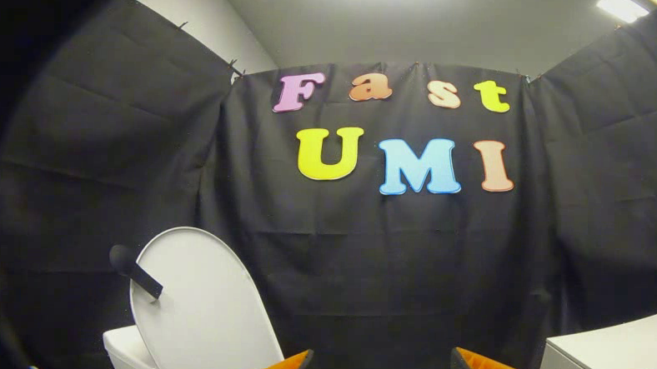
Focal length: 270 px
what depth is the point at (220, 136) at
That's 131.2 cm.
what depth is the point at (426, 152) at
That's 117.6 cm.
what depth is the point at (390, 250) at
That's 106.0 cm.
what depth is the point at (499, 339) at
That's 86.3 cm.
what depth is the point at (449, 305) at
That's 95.3 cm.
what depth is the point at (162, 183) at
That's 105.7 cm.
